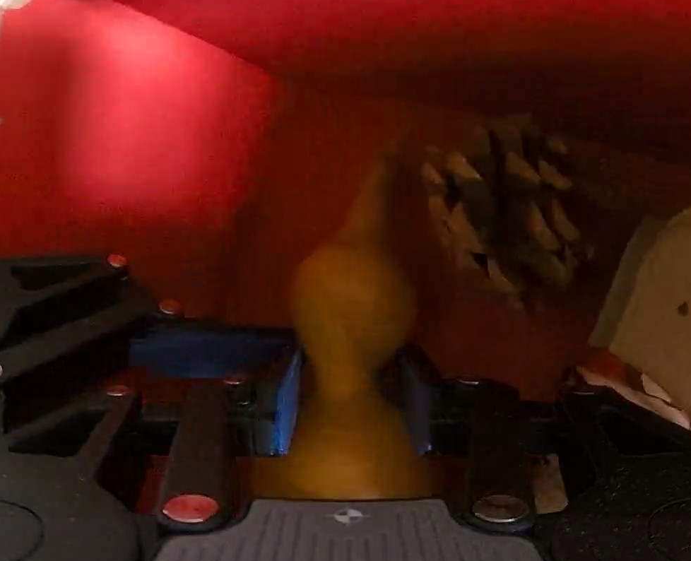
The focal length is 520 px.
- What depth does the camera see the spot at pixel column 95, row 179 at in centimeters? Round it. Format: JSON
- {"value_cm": 16}
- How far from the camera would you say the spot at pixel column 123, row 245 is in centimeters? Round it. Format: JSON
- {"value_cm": 18}
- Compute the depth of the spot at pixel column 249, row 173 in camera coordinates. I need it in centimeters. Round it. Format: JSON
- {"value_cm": 21}
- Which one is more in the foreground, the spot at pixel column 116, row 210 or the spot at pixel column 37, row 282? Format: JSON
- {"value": "spot at pixel column 37, row 282"}
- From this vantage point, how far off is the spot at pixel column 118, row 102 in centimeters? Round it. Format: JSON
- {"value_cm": 16}
